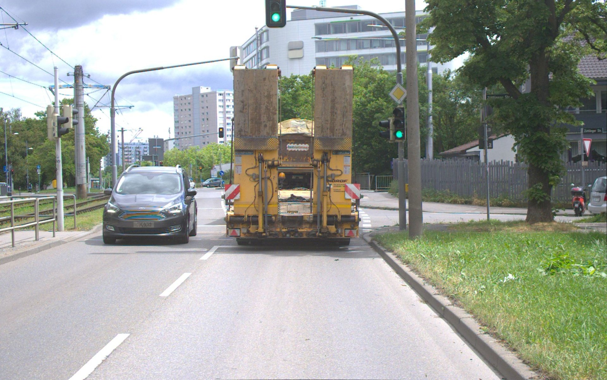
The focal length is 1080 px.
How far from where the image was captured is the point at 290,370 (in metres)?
8.51

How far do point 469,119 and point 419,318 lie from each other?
63.8 m

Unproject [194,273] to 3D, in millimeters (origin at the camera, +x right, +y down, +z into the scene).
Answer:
(-1598, 1301, 16239)

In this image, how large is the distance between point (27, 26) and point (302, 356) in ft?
79.3

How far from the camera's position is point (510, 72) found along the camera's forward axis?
81.3 ft

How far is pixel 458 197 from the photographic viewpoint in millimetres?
49170

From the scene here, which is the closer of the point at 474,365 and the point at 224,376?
the point at 224,376

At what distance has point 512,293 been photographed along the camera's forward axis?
36.5 ft

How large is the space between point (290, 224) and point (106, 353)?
445 inches

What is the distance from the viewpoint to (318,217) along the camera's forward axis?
2023cm

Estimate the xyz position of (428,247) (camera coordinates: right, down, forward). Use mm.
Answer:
(2089, 1000, 17780)

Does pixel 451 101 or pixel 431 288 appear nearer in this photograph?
pixel 431 288

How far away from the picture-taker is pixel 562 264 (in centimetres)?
1357

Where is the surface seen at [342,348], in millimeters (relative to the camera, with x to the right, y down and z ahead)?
(358, 1416, 9518)

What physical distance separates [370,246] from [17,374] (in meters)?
14.3

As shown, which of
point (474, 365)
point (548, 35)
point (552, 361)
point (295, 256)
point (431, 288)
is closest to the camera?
point (552, 361)

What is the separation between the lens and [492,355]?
8875 millimetres

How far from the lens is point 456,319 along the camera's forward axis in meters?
10.9

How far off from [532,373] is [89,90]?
63.6m

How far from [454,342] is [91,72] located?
2424 inches

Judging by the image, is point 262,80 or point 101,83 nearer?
point 262,80

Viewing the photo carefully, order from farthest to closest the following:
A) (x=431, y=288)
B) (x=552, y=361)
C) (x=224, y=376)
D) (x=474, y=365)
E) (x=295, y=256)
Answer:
(x=295, y=256) → (x=431, y=288) → (x=474, y=365) → (x=224, y=376) → (x=552, y=361)

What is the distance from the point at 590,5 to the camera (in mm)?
23413
